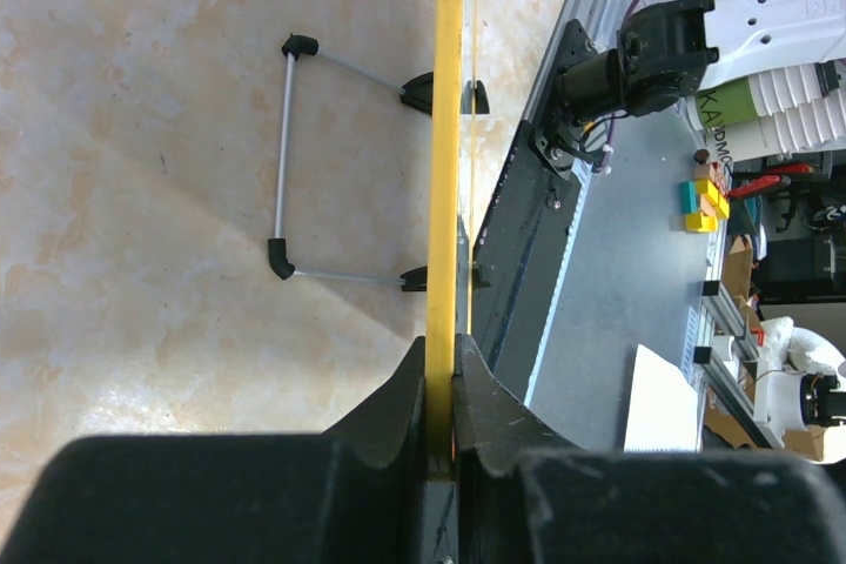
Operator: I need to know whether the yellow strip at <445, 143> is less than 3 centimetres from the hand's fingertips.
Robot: No.
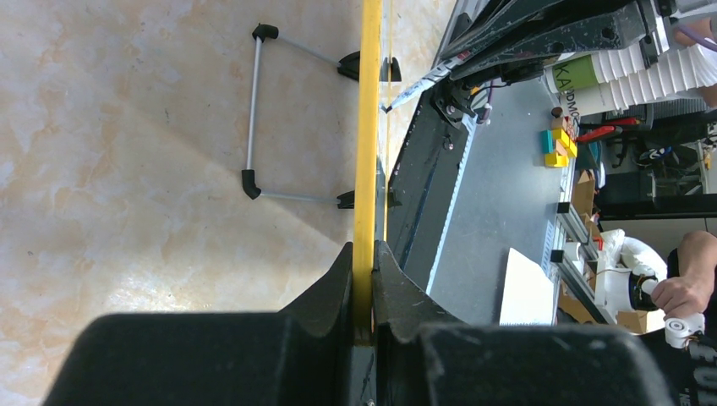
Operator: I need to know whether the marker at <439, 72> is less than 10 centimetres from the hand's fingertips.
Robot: No.
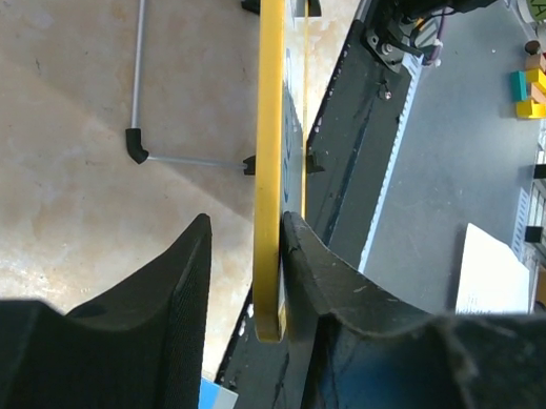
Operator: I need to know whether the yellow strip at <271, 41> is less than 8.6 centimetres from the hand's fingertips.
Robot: Yes.
